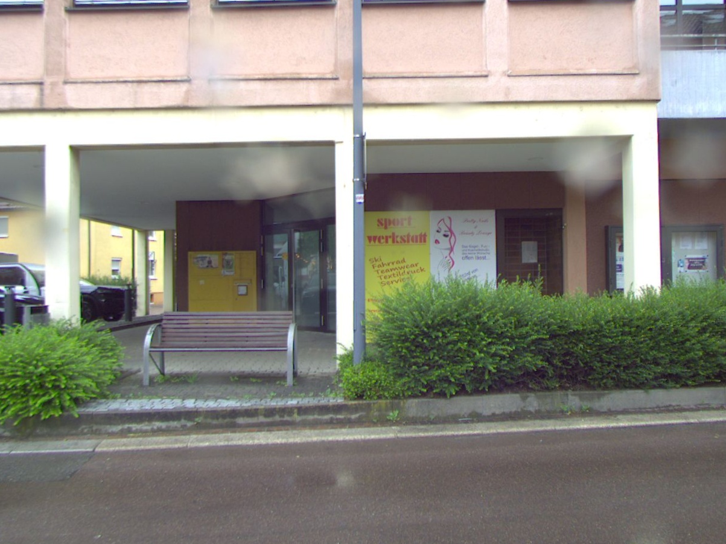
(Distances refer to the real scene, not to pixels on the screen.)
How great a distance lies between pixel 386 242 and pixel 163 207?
25.5ft

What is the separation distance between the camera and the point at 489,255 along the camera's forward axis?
10.8 m

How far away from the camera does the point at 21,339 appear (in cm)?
604

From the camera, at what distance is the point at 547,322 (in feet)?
21.6

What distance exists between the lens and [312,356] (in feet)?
29.4

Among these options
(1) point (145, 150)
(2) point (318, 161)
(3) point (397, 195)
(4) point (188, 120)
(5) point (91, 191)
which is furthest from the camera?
(5) point (91, 191)

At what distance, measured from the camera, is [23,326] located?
20.5 feet

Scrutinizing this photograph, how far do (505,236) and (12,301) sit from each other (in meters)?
9.92

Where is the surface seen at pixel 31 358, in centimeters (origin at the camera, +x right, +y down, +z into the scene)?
(-324, 82, 577)

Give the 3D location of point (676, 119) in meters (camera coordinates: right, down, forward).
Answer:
(4.97, -2.34, 9.64)

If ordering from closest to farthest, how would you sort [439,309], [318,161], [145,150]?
[439,309]
[145,150]
[318,161]

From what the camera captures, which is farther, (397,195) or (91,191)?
(91,191)

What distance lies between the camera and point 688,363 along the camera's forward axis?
698 centimetres

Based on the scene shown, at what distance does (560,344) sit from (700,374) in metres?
1.82

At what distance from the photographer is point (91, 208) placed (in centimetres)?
1590

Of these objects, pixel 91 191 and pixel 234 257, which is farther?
pixel 234 257

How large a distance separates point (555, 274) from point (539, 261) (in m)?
0.50

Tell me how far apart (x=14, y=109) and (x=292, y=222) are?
20.0 ft

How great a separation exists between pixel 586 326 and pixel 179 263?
9968mm

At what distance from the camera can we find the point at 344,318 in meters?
7.99

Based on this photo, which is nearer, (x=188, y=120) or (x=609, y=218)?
(x=188, y=120)

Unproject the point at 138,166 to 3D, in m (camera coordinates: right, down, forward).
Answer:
(-3.82, -1.73, 10.05)

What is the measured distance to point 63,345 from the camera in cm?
599
